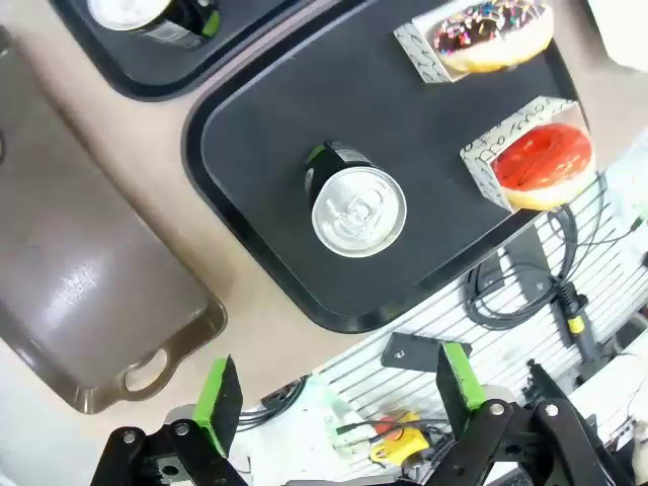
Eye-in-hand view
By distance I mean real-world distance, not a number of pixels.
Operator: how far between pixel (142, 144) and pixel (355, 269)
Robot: ~22.3 cm
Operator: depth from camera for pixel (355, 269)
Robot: ~34.0 cm
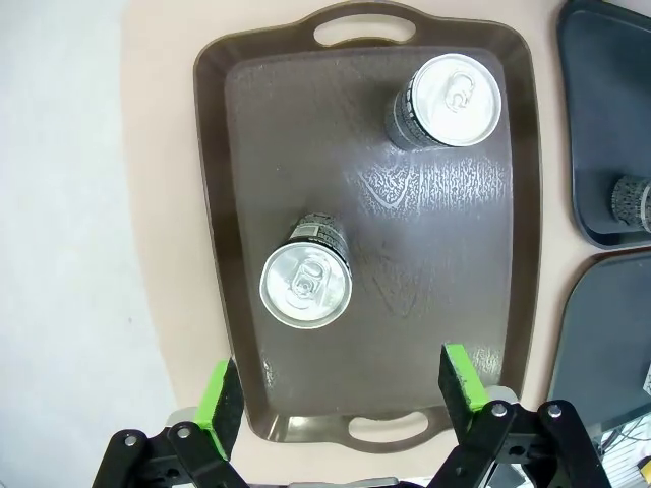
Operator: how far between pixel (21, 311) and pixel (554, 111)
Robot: ~65.7 cm
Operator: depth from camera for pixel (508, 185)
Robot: ~30.2 cm
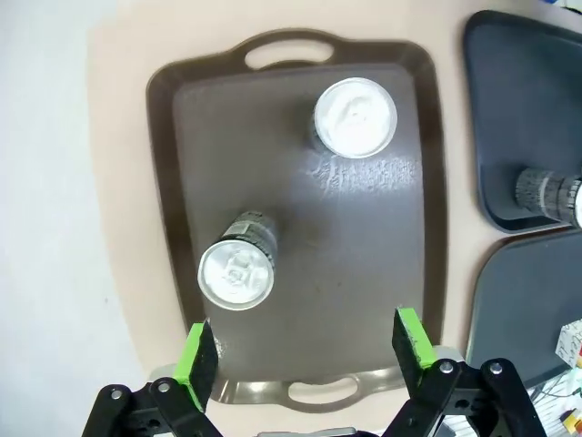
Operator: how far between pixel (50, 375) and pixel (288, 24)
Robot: ~61.1 cm
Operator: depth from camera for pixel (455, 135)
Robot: ~31.6 cm
